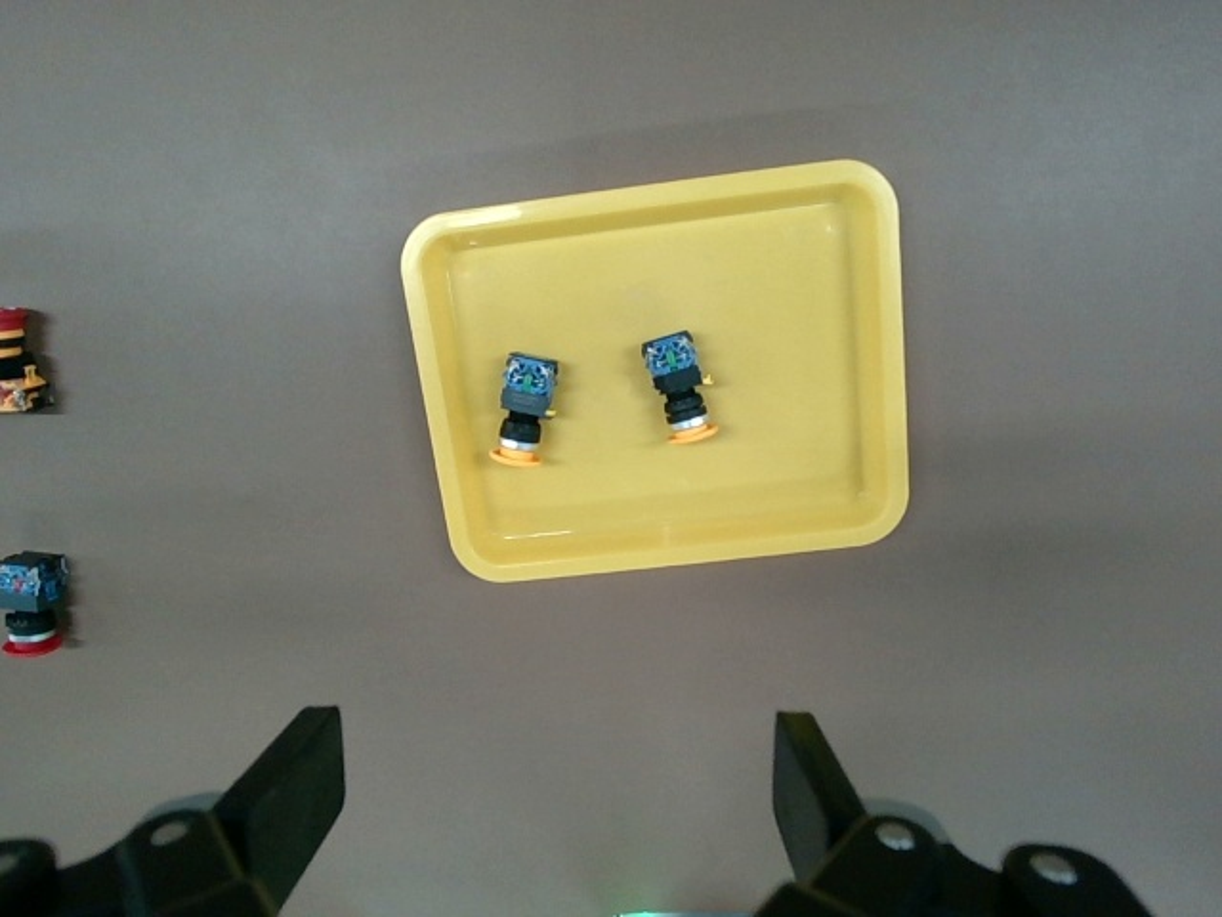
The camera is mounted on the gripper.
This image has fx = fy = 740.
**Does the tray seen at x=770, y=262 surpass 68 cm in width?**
Nope

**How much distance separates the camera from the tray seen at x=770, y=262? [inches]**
20

